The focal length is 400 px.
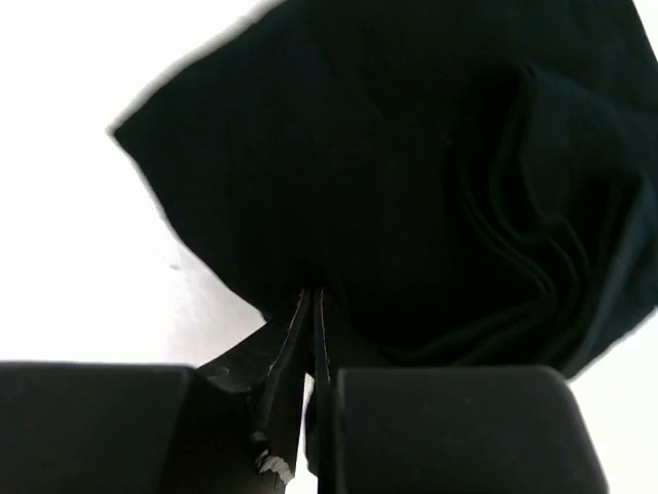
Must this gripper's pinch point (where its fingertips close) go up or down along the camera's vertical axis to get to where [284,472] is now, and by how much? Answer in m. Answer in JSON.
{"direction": "down", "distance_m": 0.023}

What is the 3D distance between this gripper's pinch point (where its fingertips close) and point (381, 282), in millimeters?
29

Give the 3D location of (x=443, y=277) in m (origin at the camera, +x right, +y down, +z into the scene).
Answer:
(0.045, 0.010, 0.159)

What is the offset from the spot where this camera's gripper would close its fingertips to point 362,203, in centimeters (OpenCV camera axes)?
(1.9, -3.6, 0.7)

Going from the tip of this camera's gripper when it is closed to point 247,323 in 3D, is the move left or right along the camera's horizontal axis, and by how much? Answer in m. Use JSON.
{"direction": "left", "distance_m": 0.035}

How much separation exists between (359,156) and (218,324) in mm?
108

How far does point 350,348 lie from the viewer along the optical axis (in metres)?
0.089

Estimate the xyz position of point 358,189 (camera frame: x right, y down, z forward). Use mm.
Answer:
(11, -25, 157)

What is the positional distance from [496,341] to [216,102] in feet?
0.465

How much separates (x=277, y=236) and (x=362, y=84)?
0.221 ft

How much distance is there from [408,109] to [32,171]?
0.162 m

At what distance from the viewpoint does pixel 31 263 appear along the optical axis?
179 mm

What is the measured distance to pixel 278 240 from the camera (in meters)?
0.157

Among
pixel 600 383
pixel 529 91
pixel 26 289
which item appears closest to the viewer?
pixel 529 91

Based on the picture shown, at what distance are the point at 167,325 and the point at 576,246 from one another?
0.183m

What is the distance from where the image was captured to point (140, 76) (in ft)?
0.566

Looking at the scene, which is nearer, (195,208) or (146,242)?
(195,208)

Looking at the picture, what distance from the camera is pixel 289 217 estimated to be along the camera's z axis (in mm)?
156

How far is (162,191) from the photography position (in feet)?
0.509

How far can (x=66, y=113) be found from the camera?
0.558 feet

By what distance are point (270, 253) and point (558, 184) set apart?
0.116 meters

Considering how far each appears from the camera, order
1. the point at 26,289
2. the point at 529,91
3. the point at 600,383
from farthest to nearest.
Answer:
the point at 600,383 → the point at 26,289 → the point at 529,91

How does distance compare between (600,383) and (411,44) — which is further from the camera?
(600,383)

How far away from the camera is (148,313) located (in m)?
0.192

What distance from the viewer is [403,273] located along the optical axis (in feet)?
0.520

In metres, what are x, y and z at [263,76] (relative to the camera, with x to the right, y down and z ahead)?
(-0.025, -0.068, 0.155)

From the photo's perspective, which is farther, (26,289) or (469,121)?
(26,289)
